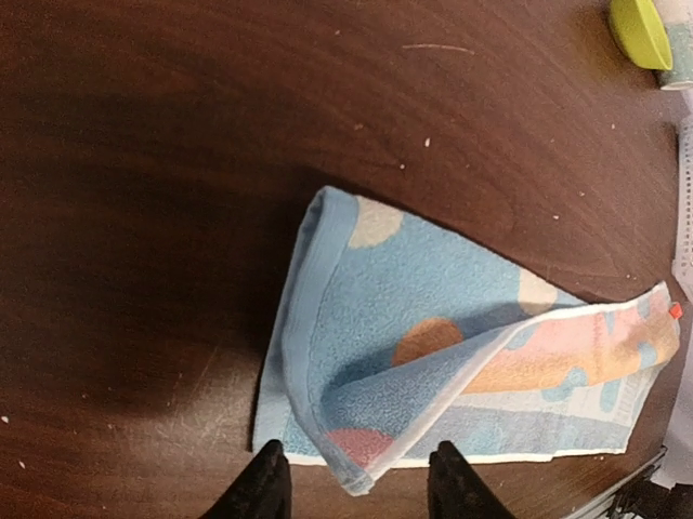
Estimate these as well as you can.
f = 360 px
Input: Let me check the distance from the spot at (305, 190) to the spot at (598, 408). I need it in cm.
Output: 34.0
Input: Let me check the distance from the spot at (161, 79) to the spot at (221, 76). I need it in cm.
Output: 2.5
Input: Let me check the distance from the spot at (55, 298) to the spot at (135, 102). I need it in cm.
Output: 8.2
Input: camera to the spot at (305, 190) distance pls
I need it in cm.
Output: 14.9
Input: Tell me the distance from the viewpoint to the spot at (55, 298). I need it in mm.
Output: 105
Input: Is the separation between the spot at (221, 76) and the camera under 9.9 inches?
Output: Yes.
